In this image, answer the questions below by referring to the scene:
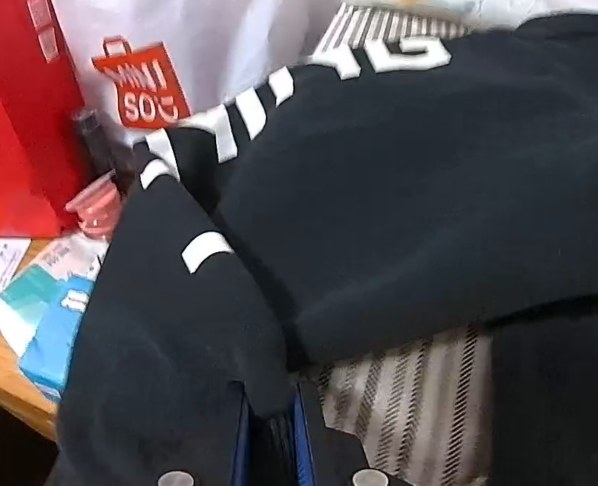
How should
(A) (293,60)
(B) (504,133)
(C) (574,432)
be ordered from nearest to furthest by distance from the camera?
1. (C) (574,432)
2. (B) (504,133)
3. (A) (293,60)

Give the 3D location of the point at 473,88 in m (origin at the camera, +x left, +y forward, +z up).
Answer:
(-0.100, 0.234, 0.089)

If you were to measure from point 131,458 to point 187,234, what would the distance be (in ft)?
0.287

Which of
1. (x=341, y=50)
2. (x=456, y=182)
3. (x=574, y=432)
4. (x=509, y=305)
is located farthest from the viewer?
(x=341, y=50)

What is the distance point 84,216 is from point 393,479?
1.304 ft

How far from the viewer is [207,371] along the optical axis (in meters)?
0.129

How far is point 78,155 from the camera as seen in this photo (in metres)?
0.400

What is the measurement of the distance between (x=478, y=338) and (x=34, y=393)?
1.086 ft

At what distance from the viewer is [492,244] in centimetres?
15.1

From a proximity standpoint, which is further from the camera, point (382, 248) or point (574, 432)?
point (382, 248)

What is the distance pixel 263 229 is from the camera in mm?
182

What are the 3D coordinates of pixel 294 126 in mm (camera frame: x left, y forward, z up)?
(2, 227, 60)

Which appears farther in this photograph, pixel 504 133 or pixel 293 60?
pixel 293 60

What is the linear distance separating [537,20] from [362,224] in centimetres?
26.8

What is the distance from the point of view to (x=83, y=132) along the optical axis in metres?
0.388

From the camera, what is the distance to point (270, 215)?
0.187 meters

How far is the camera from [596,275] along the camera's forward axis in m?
0.146

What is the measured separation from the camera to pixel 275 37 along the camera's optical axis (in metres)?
0.355

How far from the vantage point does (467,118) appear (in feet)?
0.705

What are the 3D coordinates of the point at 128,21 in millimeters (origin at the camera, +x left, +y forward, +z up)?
(128, 303, 175)

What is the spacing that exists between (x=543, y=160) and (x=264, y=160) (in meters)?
0.130

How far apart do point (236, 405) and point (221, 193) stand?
0.458ft
